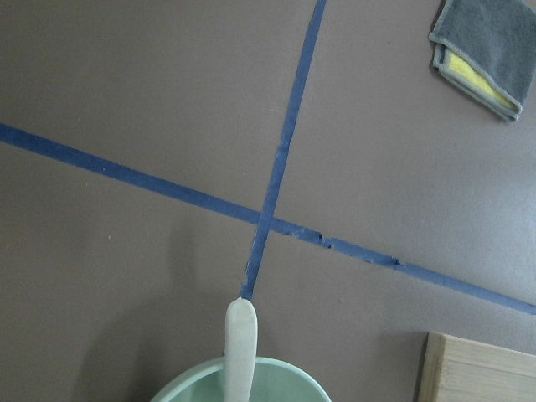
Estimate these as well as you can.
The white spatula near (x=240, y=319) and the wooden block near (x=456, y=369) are 9.1 inches apart.
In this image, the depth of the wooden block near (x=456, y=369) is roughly 13.1 inches.
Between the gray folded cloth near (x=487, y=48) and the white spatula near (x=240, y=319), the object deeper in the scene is the gray folded cloth.
